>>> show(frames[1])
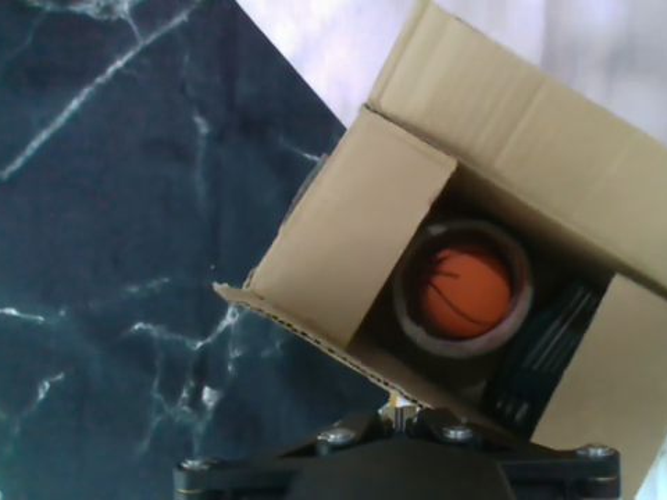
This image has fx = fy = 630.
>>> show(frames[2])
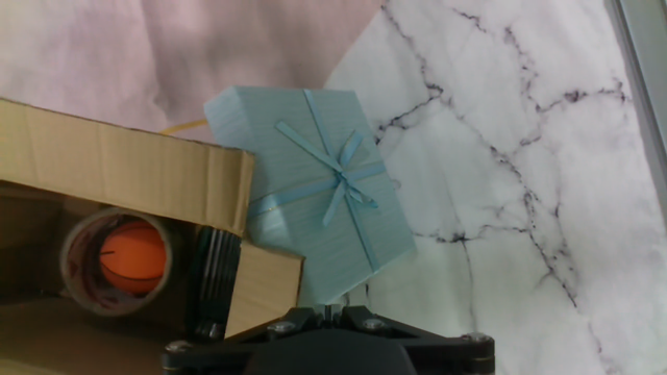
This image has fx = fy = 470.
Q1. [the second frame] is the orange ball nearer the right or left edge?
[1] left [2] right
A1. [1]

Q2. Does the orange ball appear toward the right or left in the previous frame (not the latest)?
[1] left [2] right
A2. [2]

